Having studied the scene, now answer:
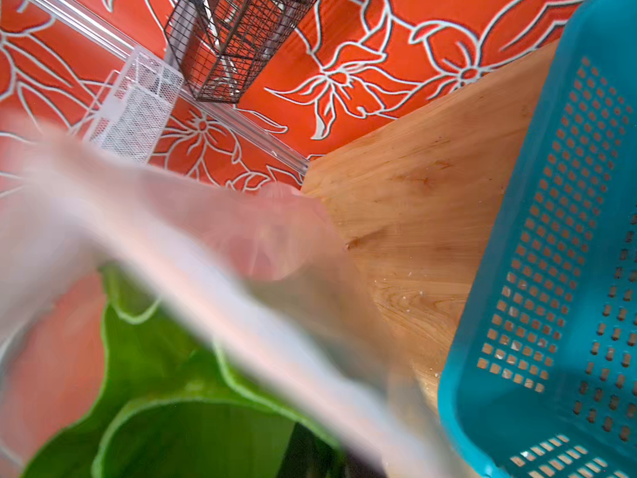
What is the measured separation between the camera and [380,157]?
1.841 ft

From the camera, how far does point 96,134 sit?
48.0 cm

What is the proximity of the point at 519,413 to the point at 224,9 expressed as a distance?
2.049 feet

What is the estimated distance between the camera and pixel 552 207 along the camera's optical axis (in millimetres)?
226

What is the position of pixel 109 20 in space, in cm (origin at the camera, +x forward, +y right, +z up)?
(58.1, -41.5, 40.7)

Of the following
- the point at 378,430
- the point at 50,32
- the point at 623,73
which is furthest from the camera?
the point at 50,32

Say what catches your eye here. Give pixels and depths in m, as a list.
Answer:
- teal basket (598, 245): 0.242 m

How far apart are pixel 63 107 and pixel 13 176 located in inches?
5.82

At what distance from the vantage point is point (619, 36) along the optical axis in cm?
22.2

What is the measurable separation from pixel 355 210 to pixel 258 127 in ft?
1.249

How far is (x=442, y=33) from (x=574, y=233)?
12.85 inches

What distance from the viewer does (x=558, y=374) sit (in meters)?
0.235

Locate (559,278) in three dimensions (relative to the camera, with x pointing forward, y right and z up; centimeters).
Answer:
(23.3, 20.1, -3.0)

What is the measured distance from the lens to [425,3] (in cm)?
37.9

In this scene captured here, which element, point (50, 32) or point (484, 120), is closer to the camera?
point (484, 120)

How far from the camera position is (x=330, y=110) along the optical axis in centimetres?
62.6

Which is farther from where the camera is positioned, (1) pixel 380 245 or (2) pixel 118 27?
(2) pixel 118 27

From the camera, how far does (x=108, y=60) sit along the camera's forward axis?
2.035 feet
